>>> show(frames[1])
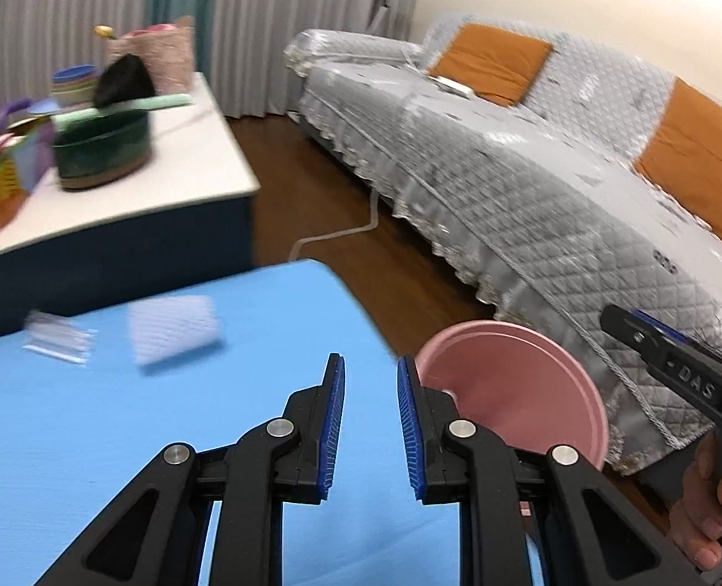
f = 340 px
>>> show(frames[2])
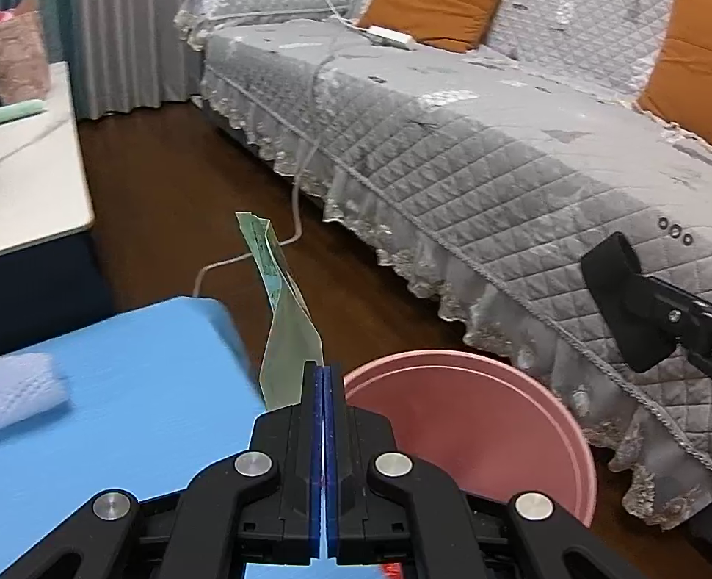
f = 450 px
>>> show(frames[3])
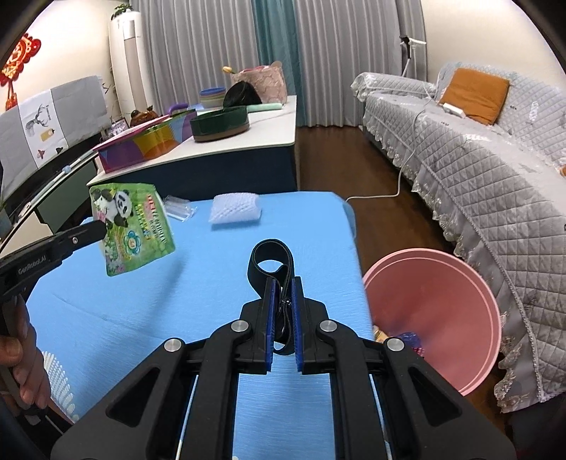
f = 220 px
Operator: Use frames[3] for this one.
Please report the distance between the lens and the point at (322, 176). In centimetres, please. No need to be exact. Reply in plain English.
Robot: Along the camera's viewing axis, the point at (322, 176) is 114 cm out.
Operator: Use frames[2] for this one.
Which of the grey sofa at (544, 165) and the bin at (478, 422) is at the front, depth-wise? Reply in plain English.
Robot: Comparing the grey sofa at (544, 165) and the bin at (478, 422), the smaller distance from the camera belongs to the bin.
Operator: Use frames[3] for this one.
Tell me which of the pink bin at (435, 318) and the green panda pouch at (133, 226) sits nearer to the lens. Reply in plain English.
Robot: Out of the pink bin at (435, 318) and the green panda pouch at (133, 226), closest to the camera is the green panda pouch.
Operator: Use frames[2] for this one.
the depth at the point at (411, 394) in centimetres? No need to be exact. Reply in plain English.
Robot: As far as I can tell, the point at (411, 394) is 44 cm from the camera.
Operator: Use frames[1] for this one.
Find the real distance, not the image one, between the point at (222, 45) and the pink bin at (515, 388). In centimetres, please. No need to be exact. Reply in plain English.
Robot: Going straight from the point at (222, 45) to the pink bin at (515, 388) covers 212 cm.
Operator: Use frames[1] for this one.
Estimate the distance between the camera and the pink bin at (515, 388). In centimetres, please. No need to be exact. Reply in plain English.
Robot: As far as I can tell, the pink bin at (515, 388) is 44 cm from the camera.
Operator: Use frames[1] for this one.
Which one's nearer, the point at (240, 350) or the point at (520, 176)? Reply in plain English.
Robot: From the camera's viewpoint, the closer of the point at (240, 350) and the point at (520, 176) is the point at (240, 350).
